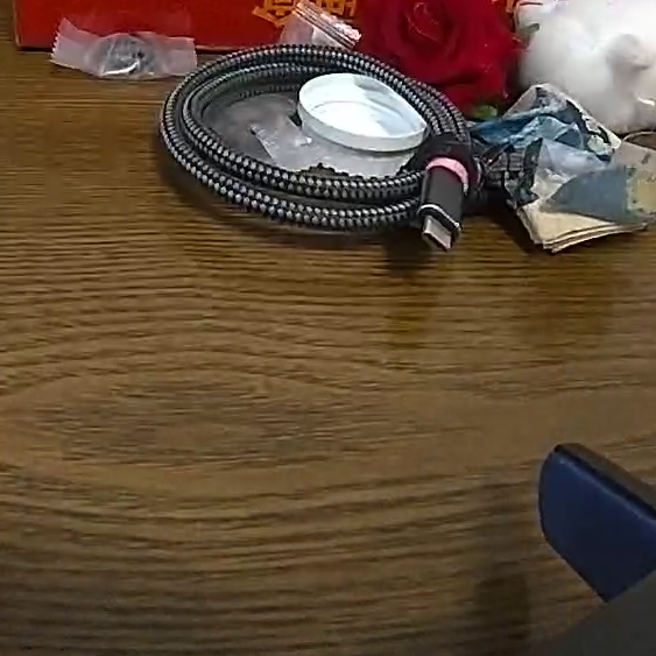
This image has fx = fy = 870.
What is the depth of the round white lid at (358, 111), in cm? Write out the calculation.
Physical size ≈ 3.8 cm
Edge pixels: (300, 100), (427, 125)
Apparent size = √((427 - 300)² + (125 - 100)²) = 129 px
Distance = focal length × physical size / apparent size = 870 × 3.8 / 129 = 25.6 cm
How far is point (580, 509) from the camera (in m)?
0.12
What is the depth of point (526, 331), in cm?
20.9
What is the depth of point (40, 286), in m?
0.20
